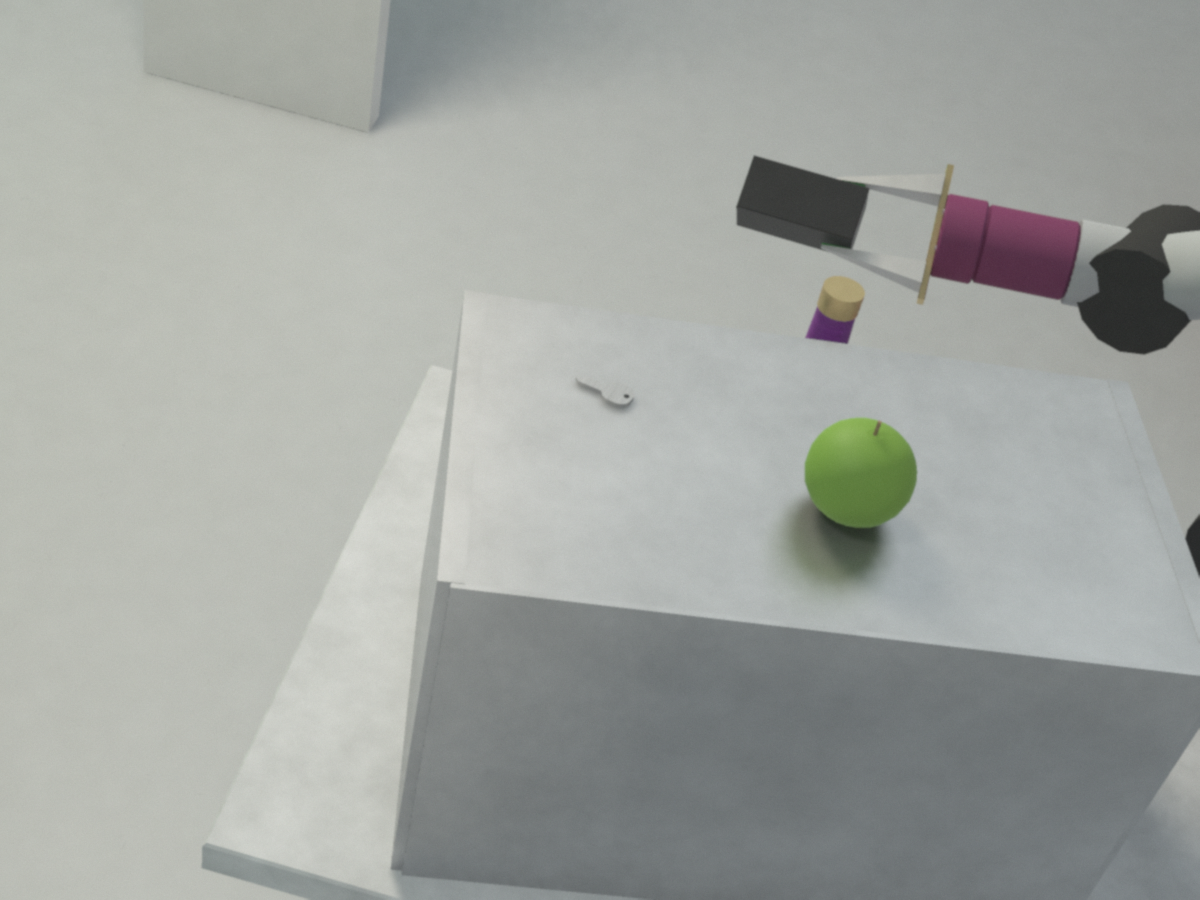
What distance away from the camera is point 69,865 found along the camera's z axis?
6.536 ft

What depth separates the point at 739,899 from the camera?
114.3cm

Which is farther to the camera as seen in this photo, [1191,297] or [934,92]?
[934,92]

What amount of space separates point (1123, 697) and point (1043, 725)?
0.050m

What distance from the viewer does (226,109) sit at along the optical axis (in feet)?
10.592

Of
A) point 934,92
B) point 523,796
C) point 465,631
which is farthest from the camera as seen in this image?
point 934,92

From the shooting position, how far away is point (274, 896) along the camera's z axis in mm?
2010

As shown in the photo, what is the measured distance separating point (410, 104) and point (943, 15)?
1447 millimetres

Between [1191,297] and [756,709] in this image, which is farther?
[1191,297]

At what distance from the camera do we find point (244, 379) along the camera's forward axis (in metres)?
2.673

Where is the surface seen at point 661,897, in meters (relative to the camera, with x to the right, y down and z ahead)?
(0.042, 0.302, 1.141)

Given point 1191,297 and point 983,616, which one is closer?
point 983,616

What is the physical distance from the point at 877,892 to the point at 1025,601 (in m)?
0.254

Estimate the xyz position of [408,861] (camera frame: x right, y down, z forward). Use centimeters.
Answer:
(-12.6, 27.1, 111.2)

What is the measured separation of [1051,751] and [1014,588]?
107mm

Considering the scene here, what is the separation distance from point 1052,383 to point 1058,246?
0.282 metres

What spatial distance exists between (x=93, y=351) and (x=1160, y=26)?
2863 mm

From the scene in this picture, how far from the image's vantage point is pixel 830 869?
1.119 meters

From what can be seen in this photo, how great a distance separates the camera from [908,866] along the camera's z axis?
1117 millimetres

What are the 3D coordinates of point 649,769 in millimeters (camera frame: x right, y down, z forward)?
(31, 198, 1046)

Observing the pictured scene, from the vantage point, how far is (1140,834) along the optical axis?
1259 millimetres

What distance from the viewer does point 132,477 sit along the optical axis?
2.473 metres

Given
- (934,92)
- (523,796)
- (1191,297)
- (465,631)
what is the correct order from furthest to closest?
(934,92), (1191,297), (523,796), (465,631)
